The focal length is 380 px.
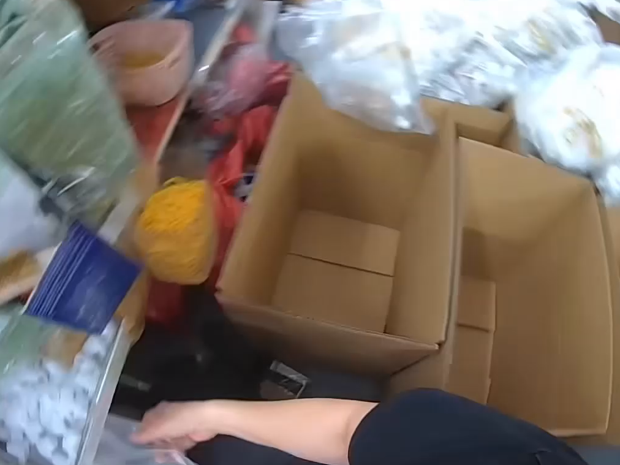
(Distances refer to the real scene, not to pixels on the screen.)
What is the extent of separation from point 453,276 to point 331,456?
35.5 centimetres

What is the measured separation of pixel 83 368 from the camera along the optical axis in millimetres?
380

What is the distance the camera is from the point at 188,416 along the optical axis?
0.426 meters

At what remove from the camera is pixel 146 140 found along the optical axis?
0.645 m

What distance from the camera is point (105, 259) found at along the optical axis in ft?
0.950

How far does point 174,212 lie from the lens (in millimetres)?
405

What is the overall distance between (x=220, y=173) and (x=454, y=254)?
0.605 metres

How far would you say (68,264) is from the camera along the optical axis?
0.247 metres

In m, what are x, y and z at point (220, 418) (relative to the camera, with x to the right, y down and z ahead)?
(-0.107, 0.231, 0.416)

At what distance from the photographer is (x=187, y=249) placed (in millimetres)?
402

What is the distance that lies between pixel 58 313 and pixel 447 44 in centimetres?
89.6

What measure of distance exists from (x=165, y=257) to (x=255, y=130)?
744 mm

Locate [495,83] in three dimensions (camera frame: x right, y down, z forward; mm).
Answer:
(463, -365, 798)

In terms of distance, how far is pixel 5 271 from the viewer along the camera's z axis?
195mm

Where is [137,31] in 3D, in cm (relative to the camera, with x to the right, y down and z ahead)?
(-34.3, -42.0, 63.7)

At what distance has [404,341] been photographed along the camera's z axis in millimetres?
535

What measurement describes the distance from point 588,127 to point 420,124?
0.429 m
